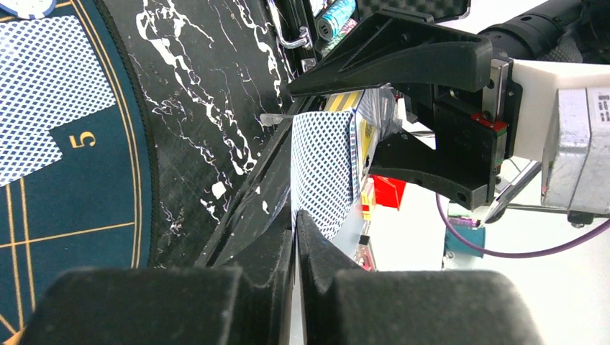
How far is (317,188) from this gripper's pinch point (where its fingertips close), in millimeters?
18

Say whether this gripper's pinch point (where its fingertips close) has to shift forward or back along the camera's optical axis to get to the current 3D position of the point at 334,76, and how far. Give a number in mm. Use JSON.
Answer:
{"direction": "forward", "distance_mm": 47}

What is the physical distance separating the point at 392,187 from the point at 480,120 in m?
0.79

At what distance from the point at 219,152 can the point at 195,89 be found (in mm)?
74

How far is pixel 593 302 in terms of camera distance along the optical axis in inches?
91.87

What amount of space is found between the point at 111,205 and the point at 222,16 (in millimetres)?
232

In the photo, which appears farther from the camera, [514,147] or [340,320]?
[514,147]

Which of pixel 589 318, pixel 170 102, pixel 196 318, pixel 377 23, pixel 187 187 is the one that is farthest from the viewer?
pixel 589 318

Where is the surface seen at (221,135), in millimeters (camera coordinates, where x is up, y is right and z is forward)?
(46, -90, 358)

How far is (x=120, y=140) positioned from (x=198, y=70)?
115mm

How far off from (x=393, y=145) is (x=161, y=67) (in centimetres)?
21.5

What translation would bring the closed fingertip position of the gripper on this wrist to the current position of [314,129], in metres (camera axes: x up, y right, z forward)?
(0.040, 0.010, 0.001)

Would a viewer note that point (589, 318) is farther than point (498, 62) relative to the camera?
Yes

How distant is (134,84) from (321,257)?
240 mm

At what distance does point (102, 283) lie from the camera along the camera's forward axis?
33 mm

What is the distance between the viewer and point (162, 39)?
0.28m

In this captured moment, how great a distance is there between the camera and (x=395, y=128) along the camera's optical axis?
25.2 centimetres

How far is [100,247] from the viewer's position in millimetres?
239

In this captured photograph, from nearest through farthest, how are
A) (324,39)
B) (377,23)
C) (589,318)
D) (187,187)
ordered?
(377,23) → (187,187) → (324,39) → (589,318)

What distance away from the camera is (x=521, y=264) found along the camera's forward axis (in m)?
2.58

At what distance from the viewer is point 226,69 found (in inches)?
14.00

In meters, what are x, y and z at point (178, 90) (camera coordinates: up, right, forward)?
(0.082, -0.117, 0.300)

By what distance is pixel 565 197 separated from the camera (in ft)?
0.43

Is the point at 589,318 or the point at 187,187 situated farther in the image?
the point at 589,318

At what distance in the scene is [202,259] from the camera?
1.144ft

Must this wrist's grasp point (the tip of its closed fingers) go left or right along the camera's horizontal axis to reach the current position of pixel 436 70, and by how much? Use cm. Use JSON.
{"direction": "right", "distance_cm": 7.3}

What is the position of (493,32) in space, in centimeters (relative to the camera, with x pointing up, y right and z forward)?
(9.1, 12.4, 19.6)
